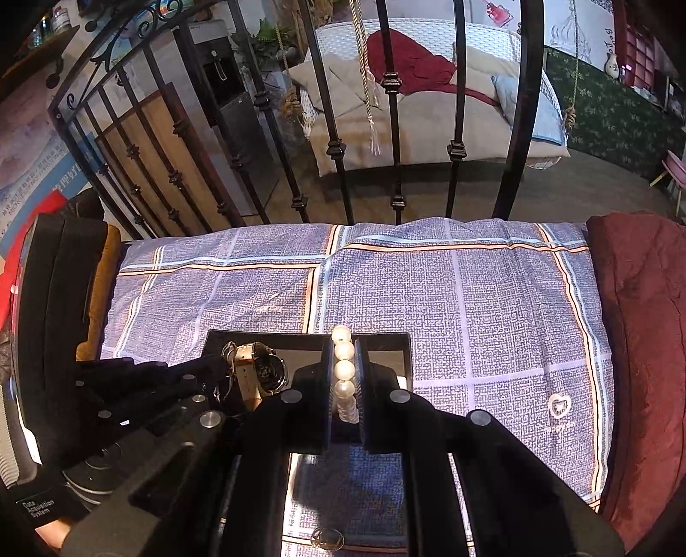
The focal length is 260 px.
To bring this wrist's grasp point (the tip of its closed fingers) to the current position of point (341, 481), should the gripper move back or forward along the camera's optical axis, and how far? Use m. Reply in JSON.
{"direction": "forward", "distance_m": 0.052}

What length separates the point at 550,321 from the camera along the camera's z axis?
0.212 m

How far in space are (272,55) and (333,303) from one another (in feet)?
6.045

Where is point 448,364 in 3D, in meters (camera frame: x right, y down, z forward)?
(0.102, 0.083, 0.226)

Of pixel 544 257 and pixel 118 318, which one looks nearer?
pixel 544 257

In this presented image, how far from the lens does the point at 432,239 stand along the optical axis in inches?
12.28

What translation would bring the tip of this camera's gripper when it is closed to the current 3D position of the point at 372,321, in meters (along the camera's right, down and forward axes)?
(0.030, 0.009, 0.138)

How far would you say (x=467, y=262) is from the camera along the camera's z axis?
279mm

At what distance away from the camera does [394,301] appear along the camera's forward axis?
275 millimetres

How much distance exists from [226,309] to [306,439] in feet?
0.873

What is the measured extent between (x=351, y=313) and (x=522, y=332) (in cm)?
18.3

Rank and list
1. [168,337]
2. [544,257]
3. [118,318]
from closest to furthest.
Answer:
[544,257], [168,337], [118,318]

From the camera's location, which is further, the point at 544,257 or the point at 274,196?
the point at 274,196

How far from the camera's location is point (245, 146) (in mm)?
1023

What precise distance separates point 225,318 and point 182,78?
0.803 meters

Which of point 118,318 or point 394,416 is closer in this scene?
point 394,416

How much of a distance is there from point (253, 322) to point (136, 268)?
30.8 centimetres

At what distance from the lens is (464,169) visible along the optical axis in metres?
1.159

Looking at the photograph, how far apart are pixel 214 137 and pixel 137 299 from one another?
0.764 metres

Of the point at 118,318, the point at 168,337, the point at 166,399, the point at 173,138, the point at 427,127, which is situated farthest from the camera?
the point at 427,127

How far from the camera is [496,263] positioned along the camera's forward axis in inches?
10.68

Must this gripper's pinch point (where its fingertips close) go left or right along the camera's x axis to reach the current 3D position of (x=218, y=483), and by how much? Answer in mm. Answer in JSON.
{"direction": "left", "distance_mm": 36}

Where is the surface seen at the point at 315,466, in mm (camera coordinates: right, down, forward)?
(-24, 171, 192)

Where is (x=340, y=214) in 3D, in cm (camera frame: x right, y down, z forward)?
(-0.4, -26.8, 110.6)

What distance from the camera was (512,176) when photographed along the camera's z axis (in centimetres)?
40.6

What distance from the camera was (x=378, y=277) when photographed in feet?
0.963

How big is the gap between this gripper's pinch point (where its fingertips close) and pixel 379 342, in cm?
10.9
